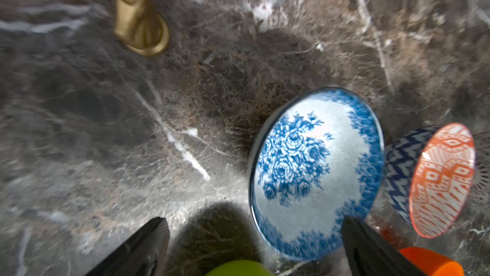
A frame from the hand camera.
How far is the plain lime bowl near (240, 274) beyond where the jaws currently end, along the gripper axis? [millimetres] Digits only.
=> 12
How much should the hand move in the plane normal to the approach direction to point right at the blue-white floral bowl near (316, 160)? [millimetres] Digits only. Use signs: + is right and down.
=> 59, 21
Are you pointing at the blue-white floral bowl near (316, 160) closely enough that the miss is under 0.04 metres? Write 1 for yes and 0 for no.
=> 0
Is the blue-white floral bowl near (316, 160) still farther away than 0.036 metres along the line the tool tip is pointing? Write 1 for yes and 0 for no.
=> 1
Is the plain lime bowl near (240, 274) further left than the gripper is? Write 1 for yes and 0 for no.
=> 1
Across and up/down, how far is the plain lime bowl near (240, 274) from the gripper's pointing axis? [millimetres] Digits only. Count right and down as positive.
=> -11, 71
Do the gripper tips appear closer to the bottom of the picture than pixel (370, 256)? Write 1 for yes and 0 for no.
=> 0
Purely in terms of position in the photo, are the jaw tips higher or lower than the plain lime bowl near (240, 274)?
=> higher
